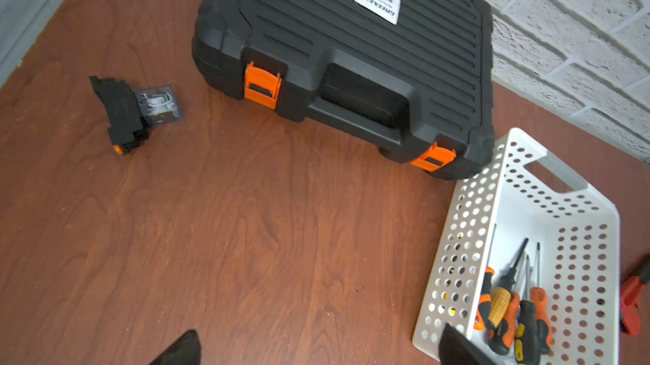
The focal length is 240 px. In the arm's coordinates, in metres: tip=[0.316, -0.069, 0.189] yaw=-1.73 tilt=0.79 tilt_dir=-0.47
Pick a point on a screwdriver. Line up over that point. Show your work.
Screwdriver: pixel (538, 295)
Spot straight below the gripper: (270, 294)
Error right in the picture: about 0.389 m
Error up in the picture: about -0.012 m
Picture right, in the arm's axes = (cos(yaw), sin(yaw)) = (cos(-1.73), sin(-1.73)) = (-0.159, -0.987)
Picture up, in the arm's axes = (-sin(yaw), cos(yaw)) = (0.987, -0.159)
Move = error right * picture right + error up * picture up = 0.389 * (-0.159, -0.987) + (-0.012) * (0.987, -0.159) = (-0.074, -0.382) m
New position = tip + move = (0.316, -0.069) + (-0.074, -0.382) = (0.242, -0.451) m
Distance to move = sqrt((-0.074)^2 + (-0.382)^2) = 0.389 m
Lined up already (within 0.02 m)? 0.389 >= 0.02, so no
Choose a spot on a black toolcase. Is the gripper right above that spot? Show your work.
Black toolcase: pixel (302, 50)
Spot straight below the gripper: (270, 294)
Error right in the picture: about 0.011 m
Error up in the picture: about 0.225 m
Picture right, in the arm's axes = (cos(yaw), sin(yaw)) = (cos(-1.73), sin(-1.73)) = (-0.159, -0.987)
Picture up, in the arm's axes = (-sin(yaw), cos(yaw)) = (0.987, -0.159)
Move = error right * picture right + error up * picture up = 0.011 * (-0.159, -0.987) + 0.225 * (0.987, -0.159) = (0.220, -0.047) m
New position = tip + move = (0.316, -0.069) + (0.220, -0.047) = (0.536, -0.116) m
Distance to move = sqrt(0.220^2 + (-0.047)^2) = 0.225 m
Lined up (within 0.02 m)? 0.225 >= 0.02, so no
